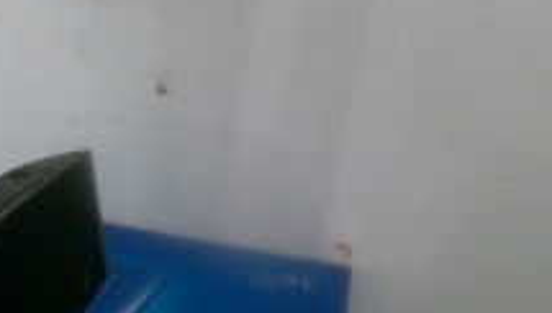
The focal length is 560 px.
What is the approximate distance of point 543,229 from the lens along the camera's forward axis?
0.298m

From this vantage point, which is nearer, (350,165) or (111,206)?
(350,165)

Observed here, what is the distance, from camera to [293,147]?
1.013 feet

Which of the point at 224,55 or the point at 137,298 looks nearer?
the point at 137,298

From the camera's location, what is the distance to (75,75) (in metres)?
0.319

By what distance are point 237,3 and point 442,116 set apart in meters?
0.123

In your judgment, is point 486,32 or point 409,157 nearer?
point 486,32

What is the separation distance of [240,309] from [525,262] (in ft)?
0.532

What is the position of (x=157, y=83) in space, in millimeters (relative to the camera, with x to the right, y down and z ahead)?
(-64, -40, 312)

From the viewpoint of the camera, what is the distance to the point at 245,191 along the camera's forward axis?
1.052 feet

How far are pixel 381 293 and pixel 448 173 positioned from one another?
8.3 centimetres

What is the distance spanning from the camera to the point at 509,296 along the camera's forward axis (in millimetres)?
312

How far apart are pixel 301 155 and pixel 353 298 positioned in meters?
0.092

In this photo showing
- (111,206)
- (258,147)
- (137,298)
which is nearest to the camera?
(137,298)

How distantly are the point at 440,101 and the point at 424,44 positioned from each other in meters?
0.031

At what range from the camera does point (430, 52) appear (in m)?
0.283

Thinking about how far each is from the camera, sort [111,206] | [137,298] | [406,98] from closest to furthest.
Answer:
[137,298] < [406,98] < [111,206]

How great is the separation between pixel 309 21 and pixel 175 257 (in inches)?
5.73

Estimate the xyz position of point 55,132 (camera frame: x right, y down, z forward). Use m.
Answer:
(-0.126, -0.014, 0.330)

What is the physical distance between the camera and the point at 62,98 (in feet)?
1.062

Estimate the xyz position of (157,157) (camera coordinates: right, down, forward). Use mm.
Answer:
(-66, 1, 324)

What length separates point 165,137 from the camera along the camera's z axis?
0.320 metres

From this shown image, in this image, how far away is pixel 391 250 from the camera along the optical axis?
316mm
